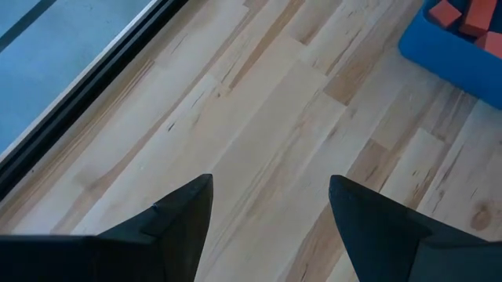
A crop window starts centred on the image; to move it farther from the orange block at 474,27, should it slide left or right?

left

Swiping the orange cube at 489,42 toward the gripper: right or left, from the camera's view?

left

